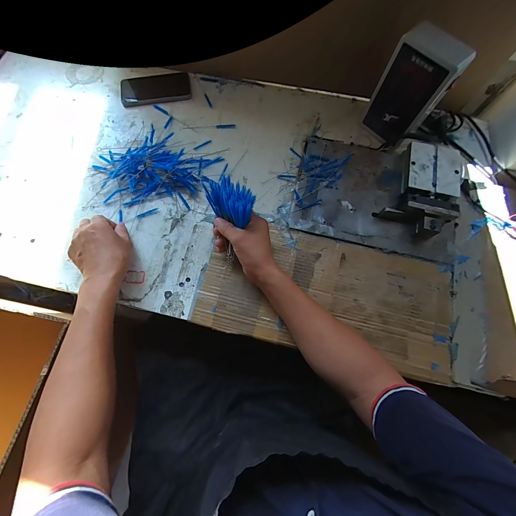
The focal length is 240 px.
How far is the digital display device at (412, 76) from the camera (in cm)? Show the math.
Edge pixels: (449, 34), (370, 132)
Real span across the line of sight ≈ 24.1 cm
Span in the image = √((449 − 370)² + (132 − 34)²) = 126 px
Depth = focal length × real span ÷ span in the image = 240 × 24.1 ÷ 126 = 45.9 cm
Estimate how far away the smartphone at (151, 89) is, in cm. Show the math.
Edge pixels: (120, 94), (190, 84)
Real span across the line of sight ≈ 16.9 cm
Span in the image = √((190 − 120)² + (94 − 84)²) = 71 px
Depth = focal length × real span ÷ span in the image = 240 × 16.9 ÷ 71 = 57.1 cm
